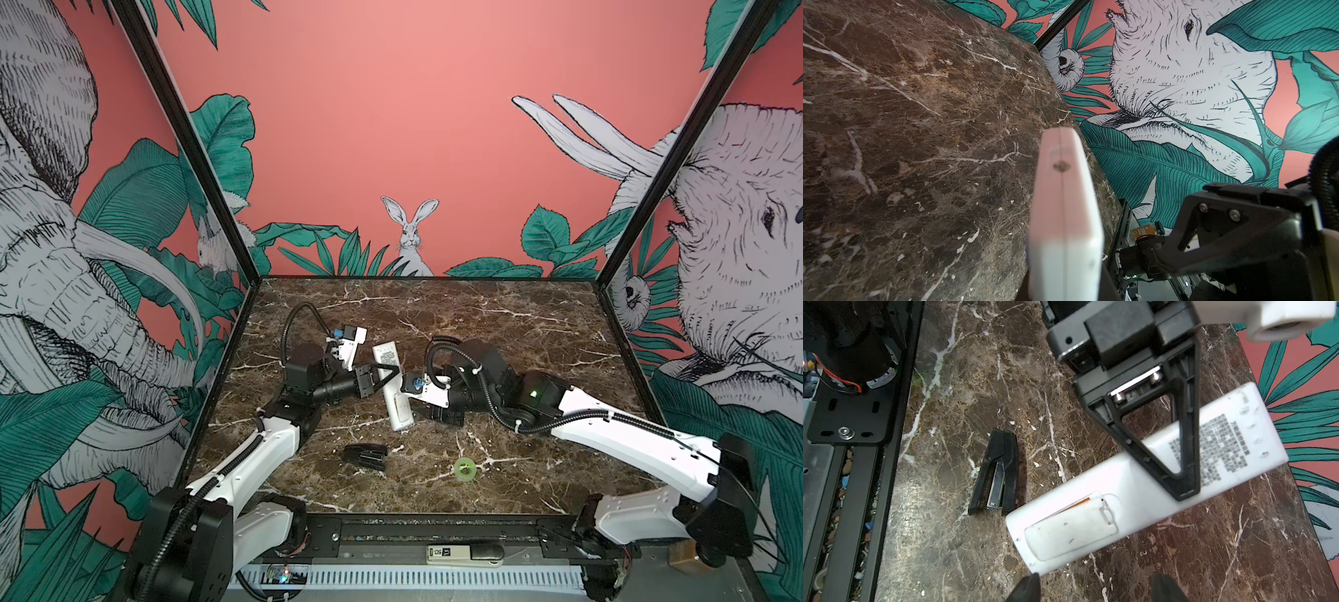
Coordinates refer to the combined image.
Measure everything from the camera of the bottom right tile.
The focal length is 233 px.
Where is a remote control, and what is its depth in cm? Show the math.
Position in the image: (1127, 493)
Endpoints: (1012, 539), (1271, 421)
Span in pixels = sqrt((1271 - 1012)**2 + (539 - 421)**2) = 285 px
True span ~ 17.6 cm
Distance = focal length * true span / span in pixels = 233 * 17.6 / 285 = 14.4 cm
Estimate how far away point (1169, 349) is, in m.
0.113
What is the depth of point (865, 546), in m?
0.248
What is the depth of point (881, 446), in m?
0.284
